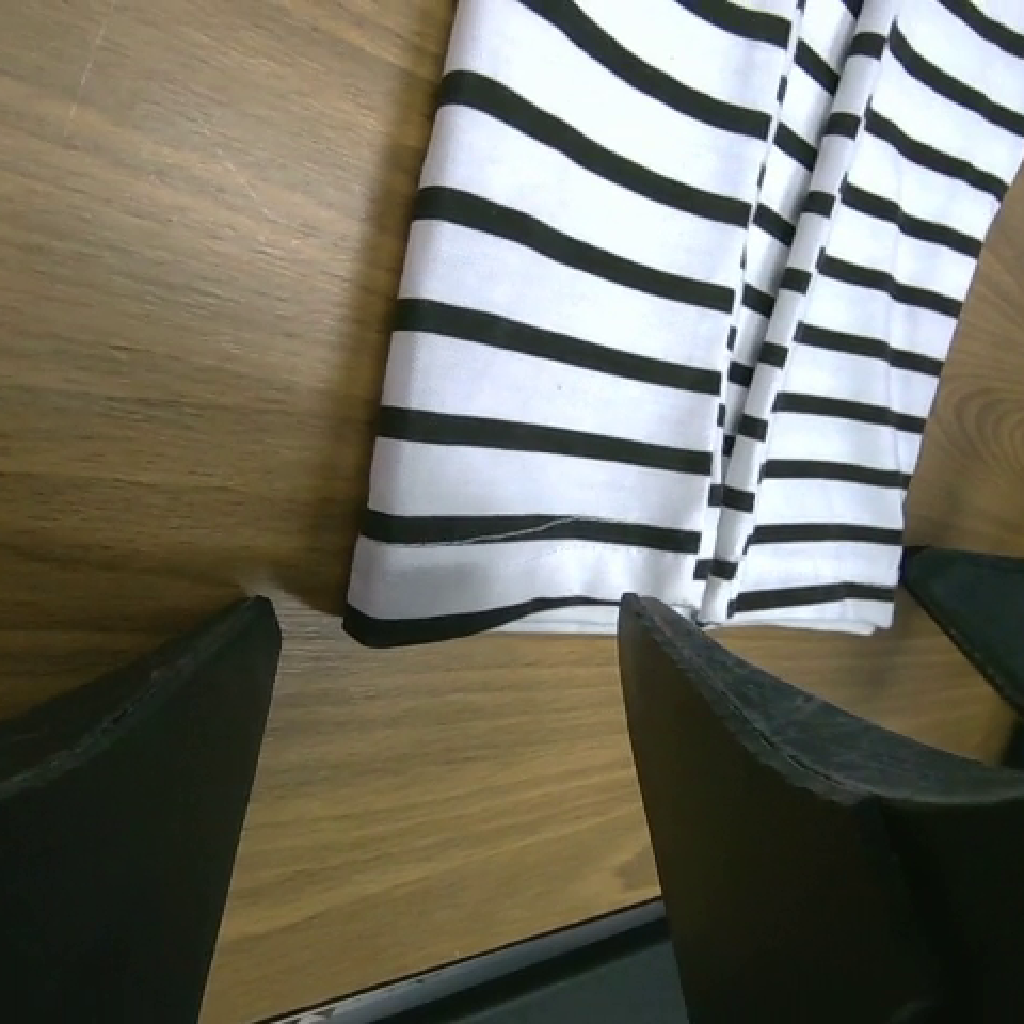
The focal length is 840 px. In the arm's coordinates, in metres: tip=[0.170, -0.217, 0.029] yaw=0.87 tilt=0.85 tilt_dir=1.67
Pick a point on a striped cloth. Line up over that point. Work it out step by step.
Striped cloth: at (707, 214)
Going straight down, the gripper lands at: (408, 595)
Error right in the picture ≈ 0.077 m
Error up in the picture ≈ 0.069 m
Picture right, in the arm's axes = (cos(yaw), sin(yaw)) = (cos(0.87), sin(0.87)) = (0.645, 0.764)
Picture up, in the arm's axes = (-sin(yaw), cos(yaw)) = (-0.764, 0.645)
Move = error right × picture right + error up × picture up = 0.077 × (0.645, 0.764) + 0.069 × (-0.764, 0.645) = (-0.003, 0.103) m
New position = tip + move = (0.170, -0.217) + (-0.003, 0.103) = (0.167, -0.114) m
Length of the move = √((-0.003)² + 0.103²) = 0.103 m
Lined up before the move (within 0.02 m)? 0.103 ≥ 0.02, so no
